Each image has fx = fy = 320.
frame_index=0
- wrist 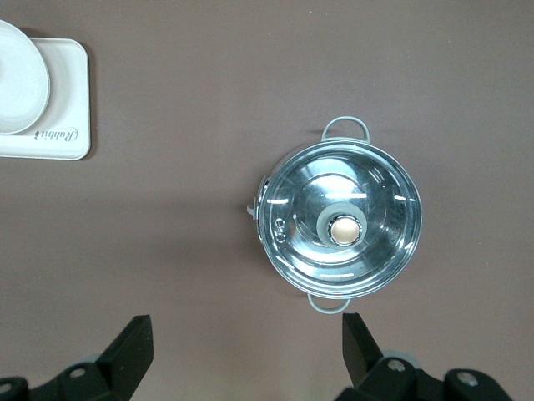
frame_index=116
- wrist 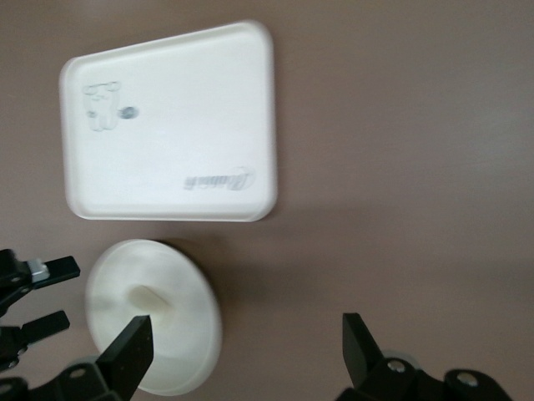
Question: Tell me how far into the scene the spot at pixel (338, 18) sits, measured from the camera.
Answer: 32.5 cm.

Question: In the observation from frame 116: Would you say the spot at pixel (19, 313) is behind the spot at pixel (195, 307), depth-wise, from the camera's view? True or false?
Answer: True.

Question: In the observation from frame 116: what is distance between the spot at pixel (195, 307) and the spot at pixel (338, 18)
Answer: 36.0 cm.

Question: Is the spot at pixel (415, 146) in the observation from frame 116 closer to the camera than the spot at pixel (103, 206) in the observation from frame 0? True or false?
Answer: True.

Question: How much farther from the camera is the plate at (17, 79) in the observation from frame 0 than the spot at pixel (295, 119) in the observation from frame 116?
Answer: 25.7 cm.

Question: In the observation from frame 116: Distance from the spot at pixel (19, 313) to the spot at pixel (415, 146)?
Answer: 63.1 cm.

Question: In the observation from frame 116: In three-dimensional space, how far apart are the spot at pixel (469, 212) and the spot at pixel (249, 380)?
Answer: 30.8 cm.

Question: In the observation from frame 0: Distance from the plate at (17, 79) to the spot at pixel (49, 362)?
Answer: 58.1 cm.

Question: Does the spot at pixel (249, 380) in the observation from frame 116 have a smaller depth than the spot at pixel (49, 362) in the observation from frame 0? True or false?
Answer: True.

